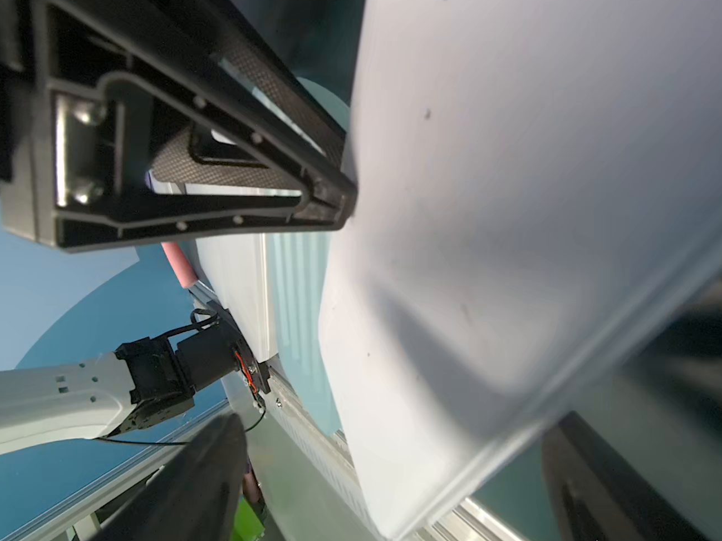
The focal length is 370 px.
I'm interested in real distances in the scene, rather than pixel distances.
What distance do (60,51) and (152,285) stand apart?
29.80 inches

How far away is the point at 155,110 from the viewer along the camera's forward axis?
110 millimetres

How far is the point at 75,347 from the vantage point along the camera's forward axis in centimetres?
70.6

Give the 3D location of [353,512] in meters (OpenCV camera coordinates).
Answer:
(-0.005, 0.191, 0.342)

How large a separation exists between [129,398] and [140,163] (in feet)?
1.342

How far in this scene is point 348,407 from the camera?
0.167 meters

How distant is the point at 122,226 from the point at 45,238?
20 millimetres

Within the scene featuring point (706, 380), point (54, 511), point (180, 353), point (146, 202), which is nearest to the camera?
point (706, 380)

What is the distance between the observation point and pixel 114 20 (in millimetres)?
82

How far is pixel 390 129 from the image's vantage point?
90mm

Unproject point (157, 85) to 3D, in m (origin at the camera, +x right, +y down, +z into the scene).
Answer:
(-0.049, -0.042, 0.090)

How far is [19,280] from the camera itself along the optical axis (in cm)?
64.4

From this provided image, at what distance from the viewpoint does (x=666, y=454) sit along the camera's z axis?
0.100m

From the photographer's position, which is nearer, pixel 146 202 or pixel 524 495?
pixel 146 202

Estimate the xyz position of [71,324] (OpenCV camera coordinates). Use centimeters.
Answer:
(-50.7, 8.4, 69.5)

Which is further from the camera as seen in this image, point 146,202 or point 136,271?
point 136,271

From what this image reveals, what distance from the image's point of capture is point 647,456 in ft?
0.344

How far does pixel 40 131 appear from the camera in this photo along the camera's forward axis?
0.297 ft

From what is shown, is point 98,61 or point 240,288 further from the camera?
point 240,288

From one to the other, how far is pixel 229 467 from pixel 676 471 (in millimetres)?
115

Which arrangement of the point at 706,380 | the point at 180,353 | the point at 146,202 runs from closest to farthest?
1. the point at 706,380
2. the point at 146,202
3. the point at 180,353

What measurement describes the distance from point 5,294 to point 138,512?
0.778 metres

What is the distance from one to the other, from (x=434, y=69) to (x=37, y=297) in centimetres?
81.4
